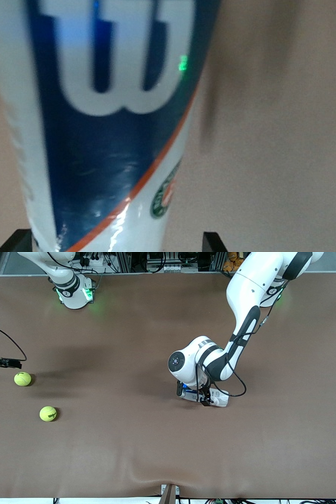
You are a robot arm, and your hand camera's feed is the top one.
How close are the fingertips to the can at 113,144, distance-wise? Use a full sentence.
The straight-line distance between the gripper tips and the can at 113,144 is 9.1 centimetres.
